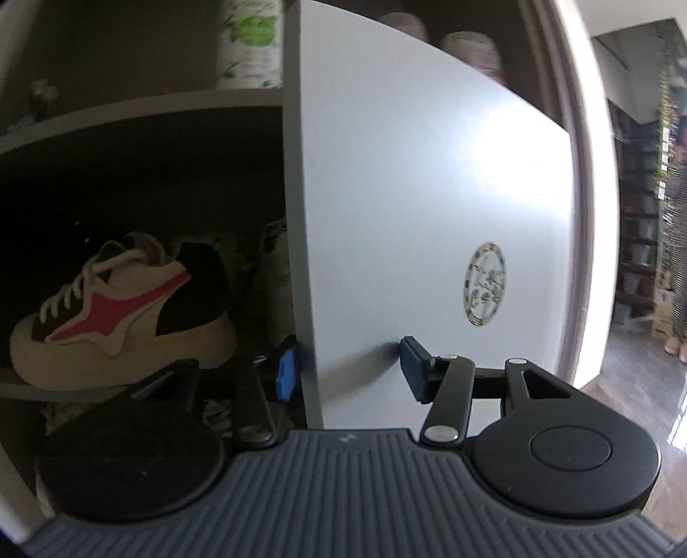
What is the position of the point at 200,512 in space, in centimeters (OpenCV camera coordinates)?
(-2.4, 3.8, 3.7)

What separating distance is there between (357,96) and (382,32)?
40 mm

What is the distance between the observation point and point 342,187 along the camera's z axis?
11.3 cm

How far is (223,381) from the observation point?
85 mm

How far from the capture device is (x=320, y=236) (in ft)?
0.365

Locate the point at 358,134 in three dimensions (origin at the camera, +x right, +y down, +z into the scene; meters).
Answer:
(0.003, -0.053, 0.113)

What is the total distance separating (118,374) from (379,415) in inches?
7.80

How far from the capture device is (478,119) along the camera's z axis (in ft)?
0.477

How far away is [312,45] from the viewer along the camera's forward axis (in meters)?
0.096

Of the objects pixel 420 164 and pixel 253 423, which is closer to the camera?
pixel 253 423

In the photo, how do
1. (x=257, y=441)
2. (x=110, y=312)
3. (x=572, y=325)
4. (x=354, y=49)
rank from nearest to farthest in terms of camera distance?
(x=257, y=441) → (x=354, y=49) → (x=110, y=312) → (x=572, y=325)

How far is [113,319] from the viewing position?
0.632 feet

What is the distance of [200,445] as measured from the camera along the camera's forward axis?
5.0cm

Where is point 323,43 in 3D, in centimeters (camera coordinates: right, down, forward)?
(-1.0, -8.8, 9.8)

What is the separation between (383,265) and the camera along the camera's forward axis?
128mm

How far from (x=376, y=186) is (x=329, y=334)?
5.9 cm

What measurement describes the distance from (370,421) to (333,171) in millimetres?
105

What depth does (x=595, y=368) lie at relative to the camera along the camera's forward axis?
1.006 meters

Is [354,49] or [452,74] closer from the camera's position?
[354,49]

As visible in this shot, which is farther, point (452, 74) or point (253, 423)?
point (452, 74)

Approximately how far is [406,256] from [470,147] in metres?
0.069

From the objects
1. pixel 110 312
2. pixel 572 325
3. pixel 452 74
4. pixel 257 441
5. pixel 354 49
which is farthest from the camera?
pixel 572 325
